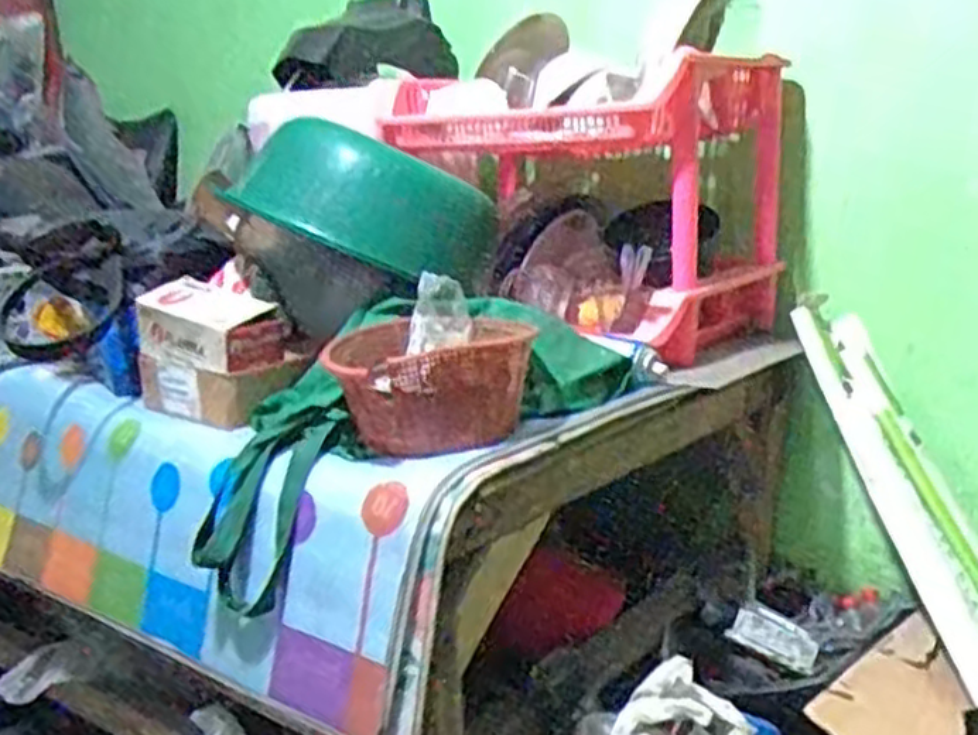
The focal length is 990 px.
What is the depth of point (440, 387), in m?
0.95
